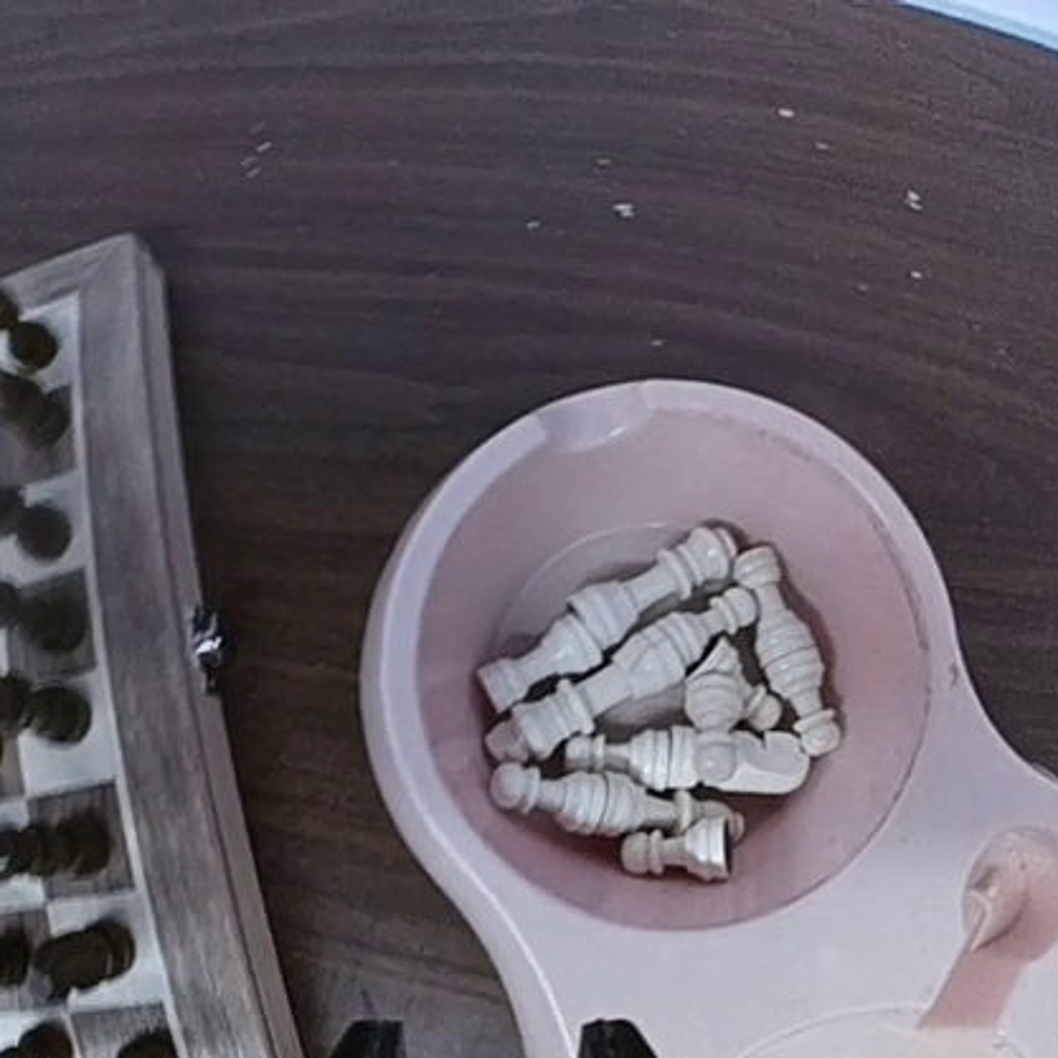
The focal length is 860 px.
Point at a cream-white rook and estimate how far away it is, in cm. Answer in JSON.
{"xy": [597, 620], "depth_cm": 22.3}
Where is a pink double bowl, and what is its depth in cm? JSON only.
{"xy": [861, 1003], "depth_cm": 16.8}
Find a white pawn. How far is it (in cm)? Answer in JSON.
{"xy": [787, 653], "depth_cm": 21.8}
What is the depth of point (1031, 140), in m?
0.276
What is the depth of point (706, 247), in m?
0.268
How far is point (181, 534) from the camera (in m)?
0.245
